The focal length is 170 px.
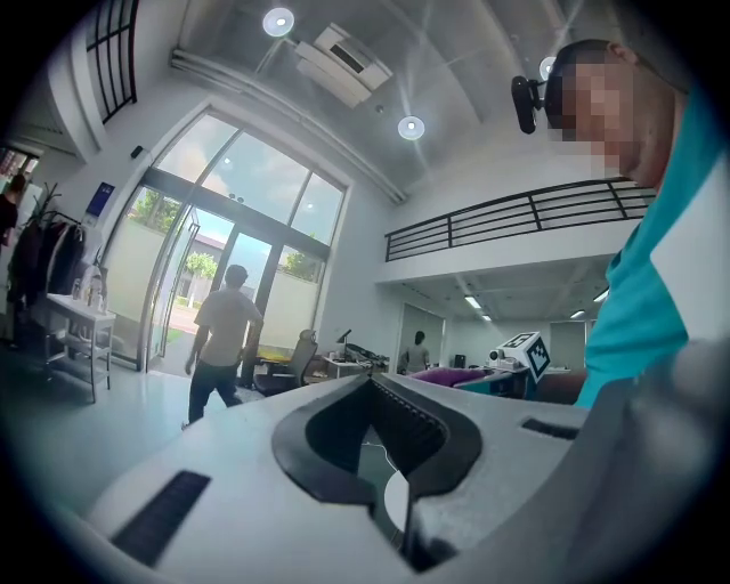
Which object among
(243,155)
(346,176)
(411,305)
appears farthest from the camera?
(411,305)

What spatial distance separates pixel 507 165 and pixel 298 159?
168.07 inches

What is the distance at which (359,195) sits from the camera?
378.8 centimetres

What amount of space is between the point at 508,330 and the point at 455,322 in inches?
79.63

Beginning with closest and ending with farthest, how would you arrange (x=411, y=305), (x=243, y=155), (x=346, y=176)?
(x=243, y=155)
(x=346, y=176)
(x=411, y=305)

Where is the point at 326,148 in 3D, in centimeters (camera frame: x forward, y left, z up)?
(314.4, 88.4, 311.8)

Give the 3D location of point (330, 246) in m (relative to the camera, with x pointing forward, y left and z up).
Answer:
(3.428, 0.747, 0.869)

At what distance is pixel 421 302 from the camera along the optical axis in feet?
16.93

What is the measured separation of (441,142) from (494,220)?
94.99 inches

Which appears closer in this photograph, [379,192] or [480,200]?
[480,200]

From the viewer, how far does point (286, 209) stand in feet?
9.51

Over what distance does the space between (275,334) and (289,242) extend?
1.62m

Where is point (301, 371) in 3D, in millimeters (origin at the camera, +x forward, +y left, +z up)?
(1849, 766, -969)

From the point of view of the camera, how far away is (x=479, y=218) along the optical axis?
8.797 ft

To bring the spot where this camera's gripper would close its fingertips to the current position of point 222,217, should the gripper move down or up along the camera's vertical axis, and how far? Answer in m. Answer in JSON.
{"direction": "up", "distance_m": 1.192}

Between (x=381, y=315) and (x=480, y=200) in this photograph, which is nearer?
(x=480, y=200)

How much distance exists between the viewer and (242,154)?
2.26m

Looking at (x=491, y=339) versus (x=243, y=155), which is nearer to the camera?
(x=243, y=155)

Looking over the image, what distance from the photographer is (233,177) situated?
219.7cm

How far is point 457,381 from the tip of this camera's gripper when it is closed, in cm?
20.2

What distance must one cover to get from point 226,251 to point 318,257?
161.8cm

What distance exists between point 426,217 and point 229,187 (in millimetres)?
3839

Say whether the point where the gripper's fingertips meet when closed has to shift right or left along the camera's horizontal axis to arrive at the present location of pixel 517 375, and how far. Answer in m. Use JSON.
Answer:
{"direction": "right", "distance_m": 0.233}

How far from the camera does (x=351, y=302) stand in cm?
339.6

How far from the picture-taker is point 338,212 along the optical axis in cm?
365.4

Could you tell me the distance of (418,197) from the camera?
12.778ft

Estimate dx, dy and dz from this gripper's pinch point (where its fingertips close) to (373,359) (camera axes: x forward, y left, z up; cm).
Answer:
(271.0, -10.9, -115.7)
